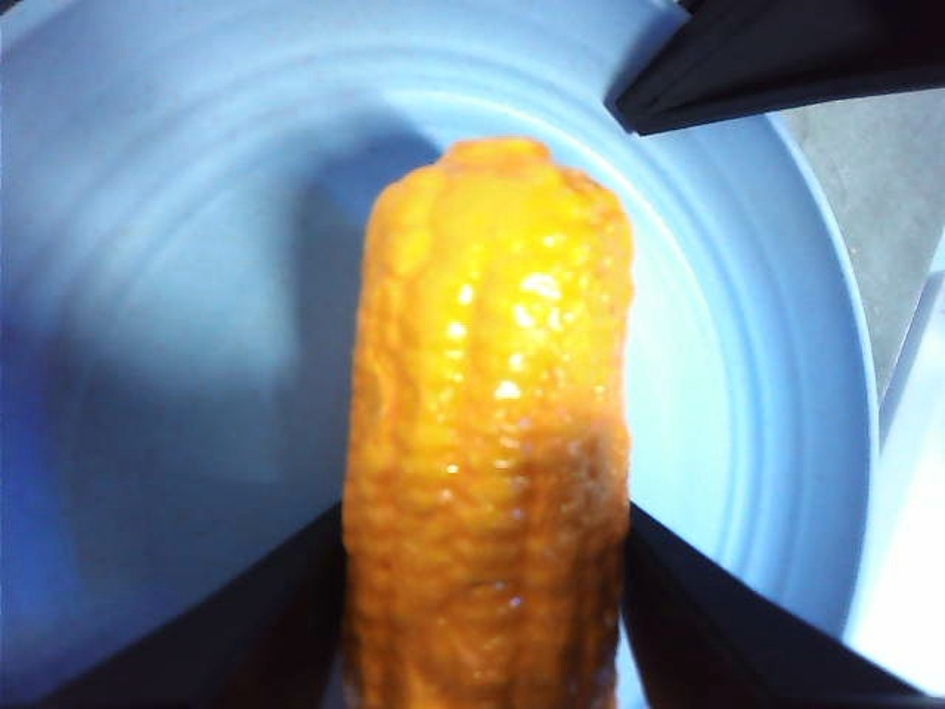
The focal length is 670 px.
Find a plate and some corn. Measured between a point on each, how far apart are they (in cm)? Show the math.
Plate: at (201, 151), depth ≈ 14.1 cm
Corn: at (490, 443), depth ≈ 10.4 cm
Offset across the image ≈ 8.3 cm
Depth offset = 14.1 − 10.4 = 3.7 cm
Total distance = √(offset across the image² + depth offset²) = √(8.3² + 3.7²) = 9.1 cm
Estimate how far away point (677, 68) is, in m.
0.15
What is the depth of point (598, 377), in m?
0.11
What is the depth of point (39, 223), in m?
0.13
